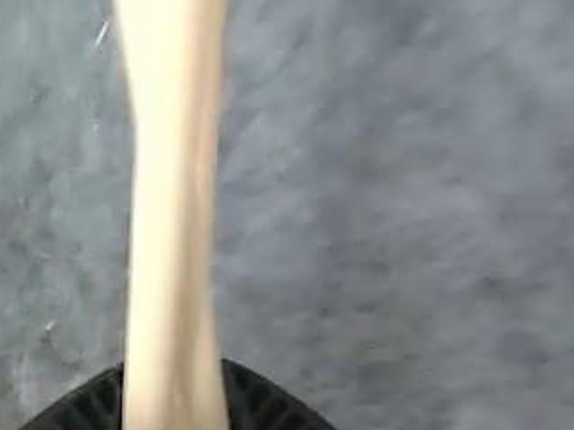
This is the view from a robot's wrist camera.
Checking the spot at [158, 387] against the spot at [363, 185], the farther from the camera turns out to be the spot at [363, 185].
The spot at [504, 133] and the spot at [472, 352] sit about 4.3 centimeters from each other.
In this image, the depth of the spot at [547, 6] is roughly 15.6 centimeters.
The z-distance from the camera to the spot at [551, 312] is 16.3 centimeters.
Going straight from the spot at [345, 251] to the spot at [551, 312] covers 4.2 centimeters.
Relative to the camera, the spot at [504, 133] sits at a depth of 15.8 centimeters.
Relative to the camera, the spot at [345, 251] sits at a depth of 15.8 centimeters.
From the lens, the spot at [472, 352] is about 16.3 centimeters away.
